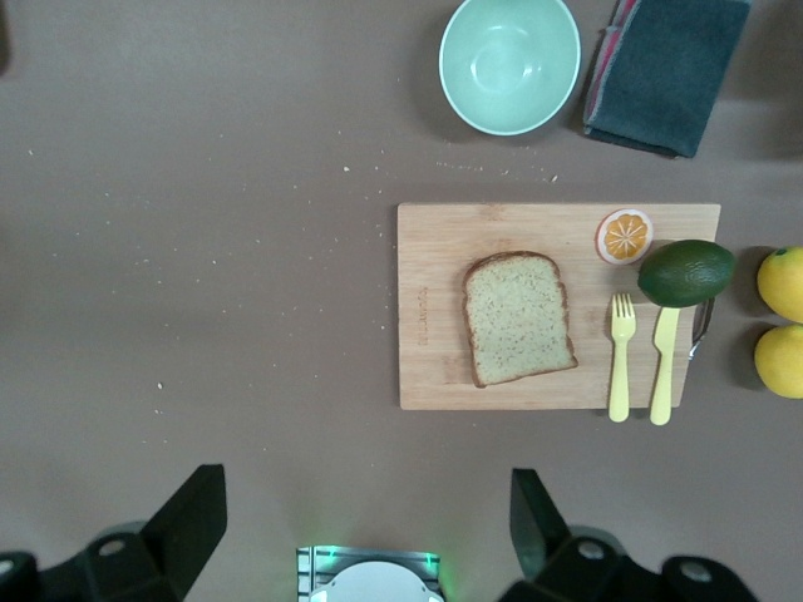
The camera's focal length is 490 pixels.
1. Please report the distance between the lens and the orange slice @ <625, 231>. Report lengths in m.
0.492 m
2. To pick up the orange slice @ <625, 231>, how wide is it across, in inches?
2.3 in
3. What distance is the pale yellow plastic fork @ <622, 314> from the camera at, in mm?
518 mm
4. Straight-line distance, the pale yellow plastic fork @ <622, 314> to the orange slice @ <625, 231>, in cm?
8.9 cm
